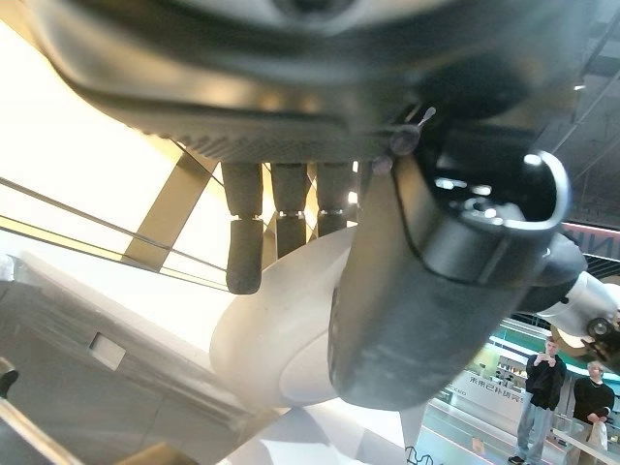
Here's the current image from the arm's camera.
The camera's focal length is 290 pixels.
> Report the point-to-point distance between the point at (559, 304) and the point at (414, 388). Measure in cm. Answer in JSON.
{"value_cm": 20.7}
> Which is closer: the point at (61, 284), the point at (559, 304)? Answer in JSON.
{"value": "point at (559, 304)"}
> What's the depth to the point at (397, 298)? Measure in cm. Answer in JSON.
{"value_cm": 7.4}
> is the point at (400, 282) more distant from the lens than the point at (232, 336)
Answer in JSON.
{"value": false}
